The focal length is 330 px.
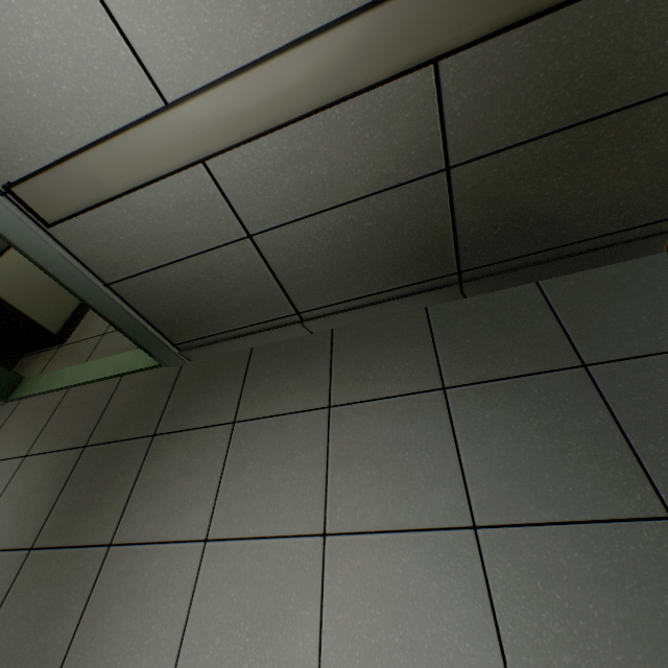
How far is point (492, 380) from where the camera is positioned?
131 cm

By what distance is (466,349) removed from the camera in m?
1.44

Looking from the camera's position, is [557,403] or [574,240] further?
[574,240]

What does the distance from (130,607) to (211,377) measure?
1.02 m

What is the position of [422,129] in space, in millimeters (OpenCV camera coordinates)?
(291, -672, 1101)

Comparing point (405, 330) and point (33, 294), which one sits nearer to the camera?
point (405, 330)

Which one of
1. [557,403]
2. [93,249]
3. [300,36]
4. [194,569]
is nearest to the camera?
[300,36]

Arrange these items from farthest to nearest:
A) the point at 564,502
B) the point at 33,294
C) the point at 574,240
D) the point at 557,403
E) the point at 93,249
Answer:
the point at 33,294, the point at 93,249, the point at 574,240, the point at 557,403, the point at 564,502

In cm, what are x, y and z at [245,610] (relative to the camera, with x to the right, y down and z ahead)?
(-29, 92, 111)

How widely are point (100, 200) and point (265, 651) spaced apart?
164 centimetres

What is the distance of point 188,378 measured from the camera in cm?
198

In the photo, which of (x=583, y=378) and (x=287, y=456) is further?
(x=287, y=456)

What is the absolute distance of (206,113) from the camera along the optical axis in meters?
1.04

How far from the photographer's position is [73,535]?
1.55m

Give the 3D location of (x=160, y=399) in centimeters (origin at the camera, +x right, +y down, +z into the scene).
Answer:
(-102, 38, 195)

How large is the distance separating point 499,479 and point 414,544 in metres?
0.34

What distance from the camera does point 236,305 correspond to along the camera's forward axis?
1729mm

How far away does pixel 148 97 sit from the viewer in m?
1.05

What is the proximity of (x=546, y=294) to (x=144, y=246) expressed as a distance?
5.86 feet

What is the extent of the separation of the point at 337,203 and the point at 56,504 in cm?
204

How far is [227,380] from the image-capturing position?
1.85m

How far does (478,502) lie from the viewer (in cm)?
107

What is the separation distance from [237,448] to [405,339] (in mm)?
932
